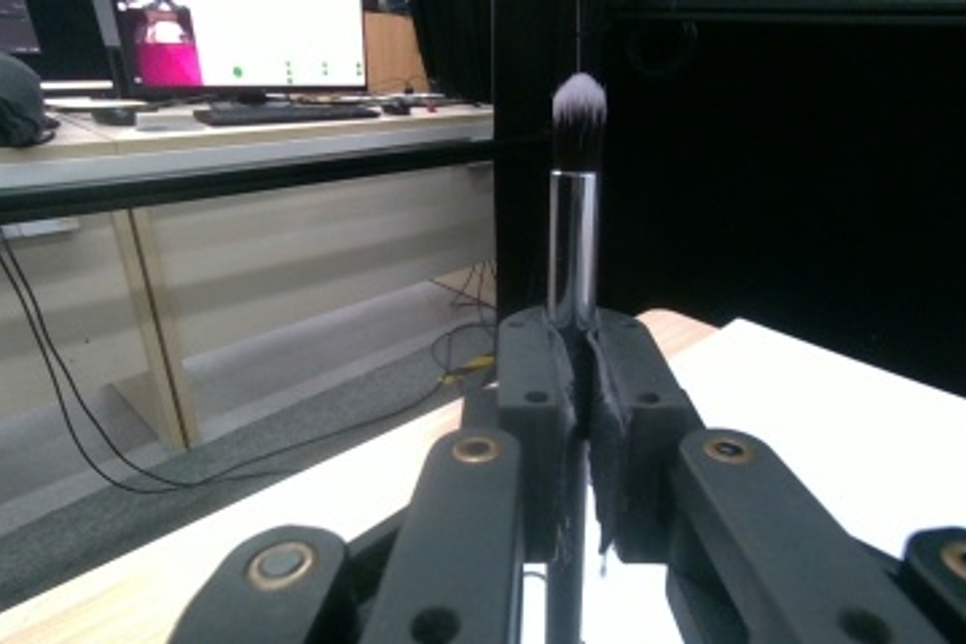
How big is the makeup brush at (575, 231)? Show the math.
True size ≈ 4.1 cm
Endpoints: (572, 329), (580, 74)
Apparent size = sqrt((580 - 572)^2 + (329 - 74)^2) = 255 px
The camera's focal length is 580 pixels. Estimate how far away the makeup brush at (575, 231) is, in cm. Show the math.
Depth = focal length * true size / apparent size = 580 * 4.1 / 255 = 9.3 cm
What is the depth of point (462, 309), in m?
2.189
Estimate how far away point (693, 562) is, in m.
0.072
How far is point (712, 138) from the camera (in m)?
1.275
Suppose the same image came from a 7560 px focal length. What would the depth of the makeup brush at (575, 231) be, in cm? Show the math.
Depth = focal length * true size / apparent size = 7560 * 4.1 / 255 = 121.6 cm
